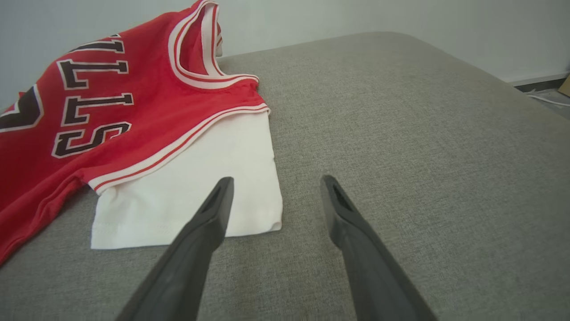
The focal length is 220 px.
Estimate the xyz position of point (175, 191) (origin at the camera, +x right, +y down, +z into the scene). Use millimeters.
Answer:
(-83, 25, 167)

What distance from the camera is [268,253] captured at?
0.14m

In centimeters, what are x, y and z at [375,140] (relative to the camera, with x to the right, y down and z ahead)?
(7.7, -1.6, 18.4)

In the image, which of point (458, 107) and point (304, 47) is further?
point (304, 47)

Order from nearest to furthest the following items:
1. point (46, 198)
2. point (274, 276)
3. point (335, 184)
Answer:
point (335, 184) < point (274, 276) < point (46, 198)

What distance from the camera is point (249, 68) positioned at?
31.2cm

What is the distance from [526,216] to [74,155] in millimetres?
358

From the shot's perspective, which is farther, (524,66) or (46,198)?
(524,66)

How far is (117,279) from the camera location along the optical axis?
135mm

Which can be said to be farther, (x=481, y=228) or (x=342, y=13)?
(x=342, y=13)

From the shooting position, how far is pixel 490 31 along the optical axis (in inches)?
22.33

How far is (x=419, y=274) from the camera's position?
122 mm

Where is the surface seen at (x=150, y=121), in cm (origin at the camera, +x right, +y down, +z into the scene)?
(-13.5, -3.9, 22.0)

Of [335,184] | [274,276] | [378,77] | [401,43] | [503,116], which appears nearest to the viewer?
[335,184]

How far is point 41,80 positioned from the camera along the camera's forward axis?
166 mm

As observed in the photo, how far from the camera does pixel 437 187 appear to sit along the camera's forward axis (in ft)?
0.49

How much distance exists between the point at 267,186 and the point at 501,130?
0.20 meters

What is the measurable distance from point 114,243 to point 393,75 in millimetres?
313

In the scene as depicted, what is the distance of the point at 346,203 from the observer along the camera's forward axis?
9.2 centimetres

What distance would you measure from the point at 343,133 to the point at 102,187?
0.20 metres

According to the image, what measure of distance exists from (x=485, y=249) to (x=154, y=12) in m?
0.63

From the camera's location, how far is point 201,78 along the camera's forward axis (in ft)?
0.82
